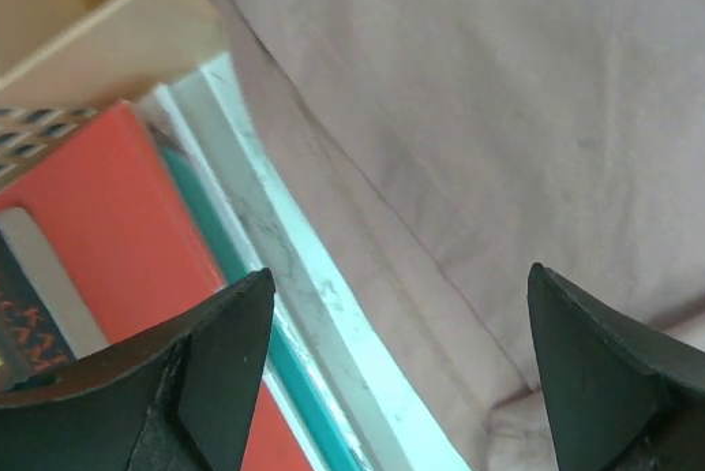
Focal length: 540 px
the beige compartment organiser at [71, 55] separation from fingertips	0.14 m
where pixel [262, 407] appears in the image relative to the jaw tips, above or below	Below
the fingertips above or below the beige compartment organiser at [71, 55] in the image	Below
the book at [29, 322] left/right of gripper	Left
